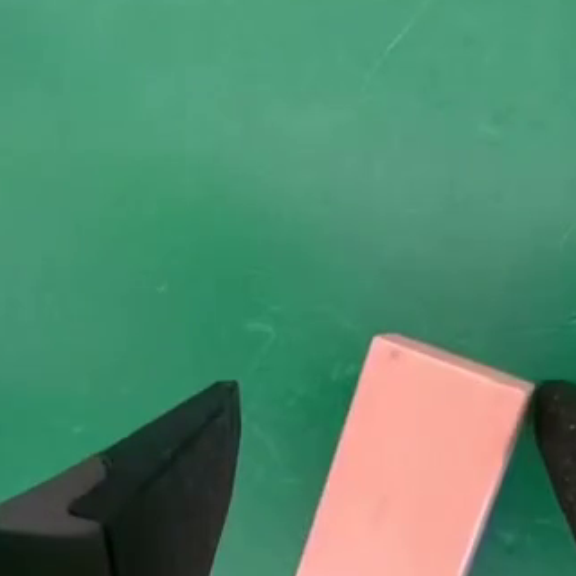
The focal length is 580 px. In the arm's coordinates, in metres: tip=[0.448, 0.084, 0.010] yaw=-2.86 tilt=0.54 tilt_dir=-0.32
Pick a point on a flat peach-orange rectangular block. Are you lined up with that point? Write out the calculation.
Flat peach-orange rectangular block: at (411, 481)
Where the gripper would land: (388, 401)
Error right in the image ~ 0.004 m
Error up in the image ~ -0.014 m
Image right, in the arm's axes = (cos(yaw), sin(yaw)) = (cos(-2.86), sin(-2.86)) = (-0.961, -0.278)
Image up, in the arm's axes = (-sin(yaw), cos(yaw)) = (0.278, -0.961)
Move = error right * image right + error up * image up = 0.004 * (-0.961, -0.278) + (-0.014) * (0.278, -0.961) = (-0.008, 0.012) m
Target = tip + move = (0.448, 0.084) + (-0.008, 0.012) = (0.440, 0.096) m
Distance to move = sqrt((-0.008)**2 + 0.012**2) = 0.014 m
Lined up (within 0.02 m)? 0.014 < 0.02, so yes
